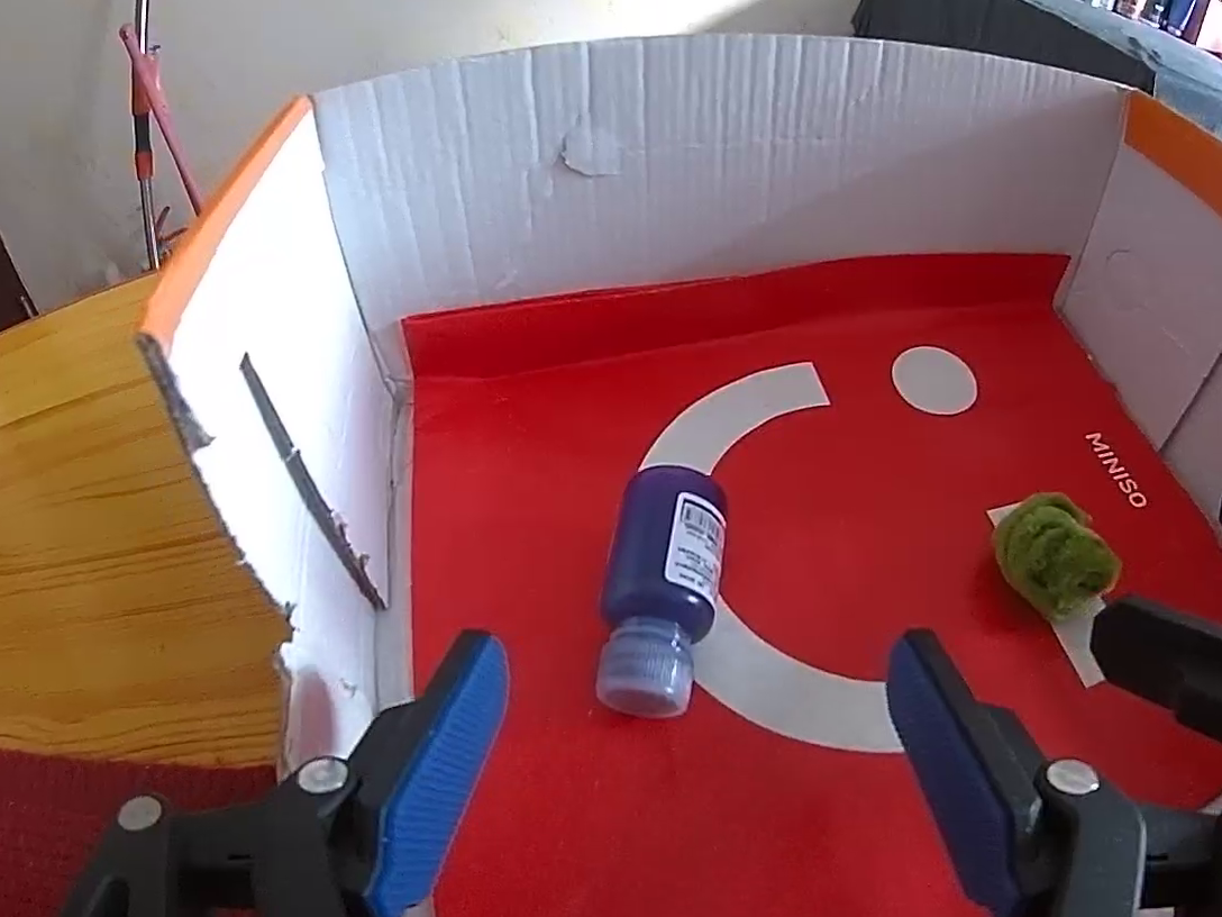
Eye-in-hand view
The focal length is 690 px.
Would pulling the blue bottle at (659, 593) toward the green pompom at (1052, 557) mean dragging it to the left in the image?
no
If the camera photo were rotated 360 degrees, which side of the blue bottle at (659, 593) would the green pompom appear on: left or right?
right
